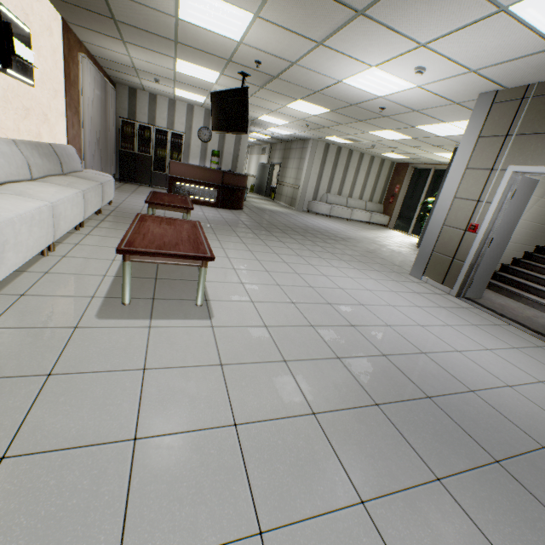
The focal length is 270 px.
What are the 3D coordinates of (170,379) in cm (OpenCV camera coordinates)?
(-65, 68, 173)

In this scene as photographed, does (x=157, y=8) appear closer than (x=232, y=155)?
Yes

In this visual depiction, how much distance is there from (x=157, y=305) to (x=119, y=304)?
31 cm

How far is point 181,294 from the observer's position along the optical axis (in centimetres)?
284

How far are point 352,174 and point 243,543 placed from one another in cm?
1468

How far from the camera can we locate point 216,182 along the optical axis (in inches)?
341

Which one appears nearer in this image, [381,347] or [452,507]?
[452,507]

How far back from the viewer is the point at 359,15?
3242 millimetres

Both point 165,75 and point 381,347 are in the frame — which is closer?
point 381,347

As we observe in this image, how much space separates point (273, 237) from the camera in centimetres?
648

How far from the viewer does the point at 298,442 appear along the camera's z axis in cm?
149

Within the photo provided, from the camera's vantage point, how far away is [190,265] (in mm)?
2488

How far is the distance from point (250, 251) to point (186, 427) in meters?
3.66

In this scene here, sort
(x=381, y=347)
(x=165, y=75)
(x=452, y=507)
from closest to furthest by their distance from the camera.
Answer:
(x=452, y=507) → (x=381, y=347) → (x=165, y=75)

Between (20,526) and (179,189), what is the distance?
27.6ft

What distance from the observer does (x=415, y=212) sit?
13.2 meters

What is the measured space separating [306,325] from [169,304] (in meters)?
1.36

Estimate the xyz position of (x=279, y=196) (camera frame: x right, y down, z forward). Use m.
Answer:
(0.42, -4.42, 15.80)

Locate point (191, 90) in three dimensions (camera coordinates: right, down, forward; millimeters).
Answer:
(-2504, -5598, 8391)

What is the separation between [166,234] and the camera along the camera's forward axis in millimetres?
2875

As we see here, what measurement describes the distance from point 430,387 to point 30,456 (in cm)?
252

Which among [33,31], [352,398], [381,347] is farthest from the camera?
[33,31]

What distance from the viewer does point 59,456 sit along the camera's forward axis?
3.91 feet
